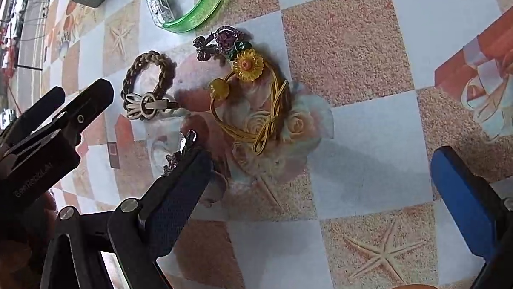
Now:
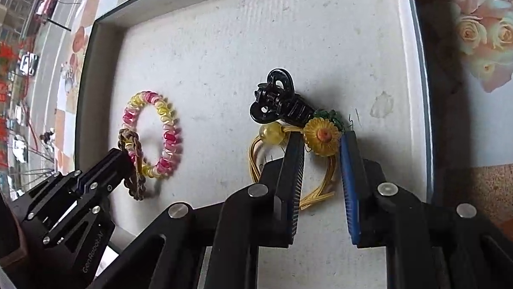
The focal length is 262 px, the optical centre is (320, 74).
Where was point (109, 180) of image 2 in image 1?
moved
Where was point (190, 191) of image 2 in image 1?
out of view
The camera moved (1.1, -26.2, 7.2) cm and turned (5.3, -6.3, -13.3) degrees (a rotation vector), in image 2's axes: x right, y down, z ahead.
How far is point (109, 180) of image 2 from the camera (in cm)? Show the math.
Match in image 1: it moved, so can't triangulate
Depth ≈ 13.4 cm
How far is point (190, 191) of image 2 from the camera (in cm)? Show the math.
Match in image 1: out of view, so can't triangulate
Depth ≈ 14.9 cm
